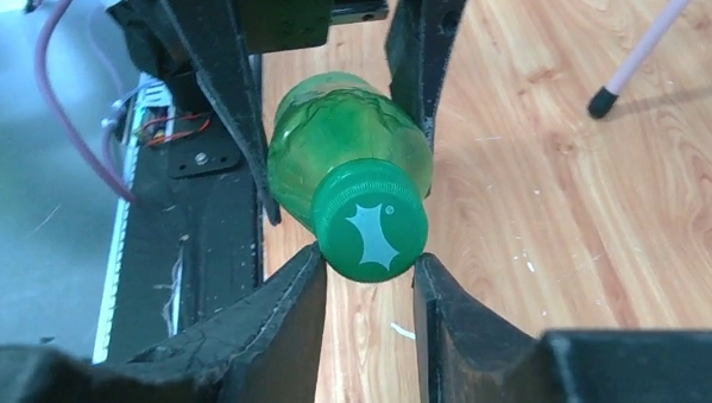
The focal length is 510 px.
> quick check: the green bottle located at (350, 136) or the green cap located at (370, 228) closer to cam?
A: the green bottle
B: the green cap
B
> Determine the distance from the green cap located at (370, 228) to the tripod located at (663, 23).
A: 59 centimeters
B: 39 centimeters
B
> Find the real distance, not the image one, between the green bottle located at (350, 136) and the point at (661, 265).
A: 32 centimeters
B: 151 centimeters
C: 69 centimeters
A
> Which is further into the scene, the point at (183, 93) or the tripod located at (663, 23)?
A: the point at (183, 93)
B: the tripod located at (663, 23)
A
